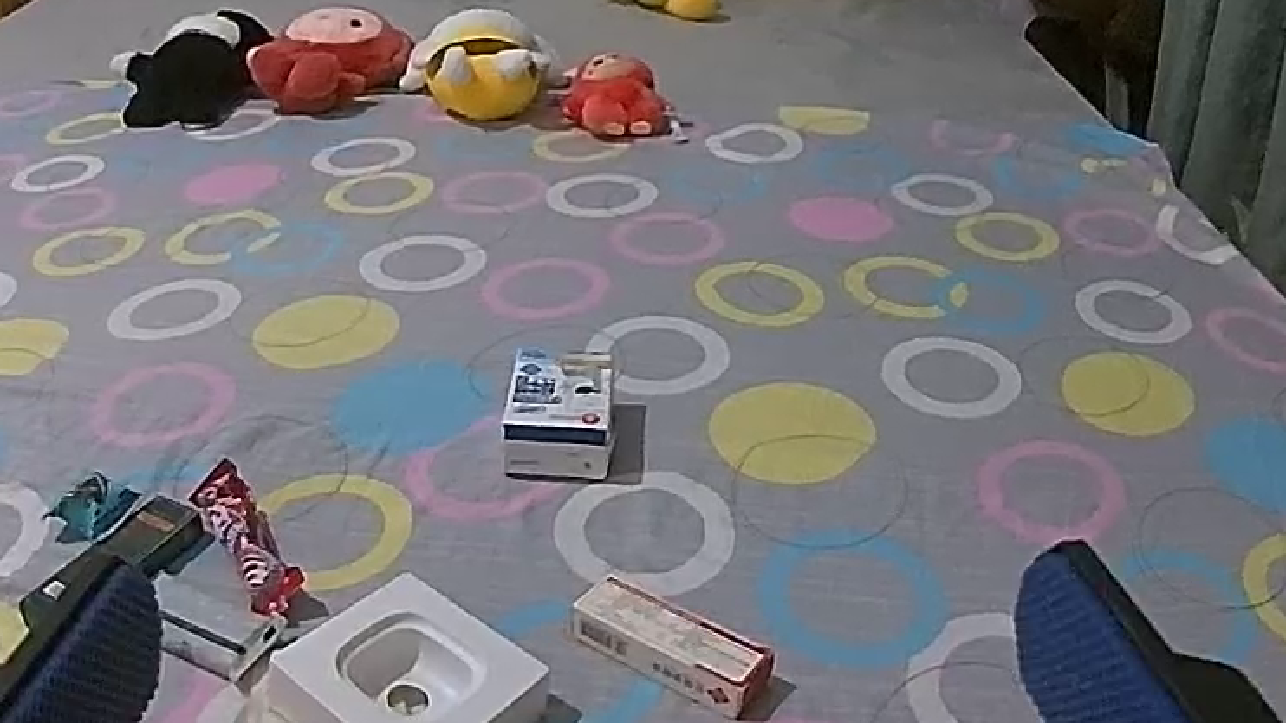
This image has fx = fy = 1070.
- The blue-and-white carton near [558, 415] less wide than 10 cm? Write 1 for yes and 0 for no.
- 1
- How far is the red-and-white carton near [671, 640] away from the blue-and-white carton near [558, 415]?
- 18.2 cm
- Which is nearer in depth, the blue-and-white carton near [558, 415] or the red candy wrapper near [246, 553]?
- the red candy wrapper
- Find the distance between the red-and-white carton near [671, 640] and the camera.
- 49.3 cm
